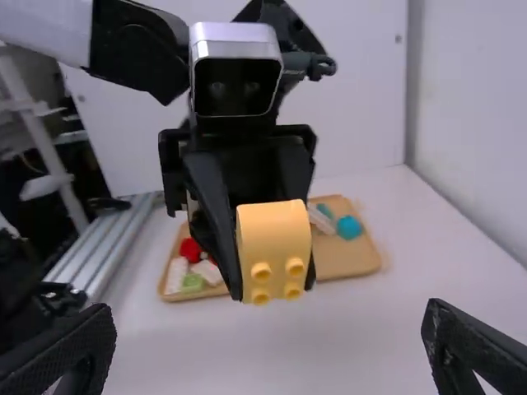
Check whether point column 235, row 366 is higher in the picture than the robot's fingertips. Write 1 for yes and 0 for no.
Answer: 0
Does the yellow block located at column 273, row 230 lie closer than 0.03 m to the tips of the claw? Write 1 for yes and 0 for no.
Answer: 0
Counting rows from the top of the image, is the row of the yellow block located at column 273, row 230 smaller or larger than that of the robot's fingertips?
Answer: smaller
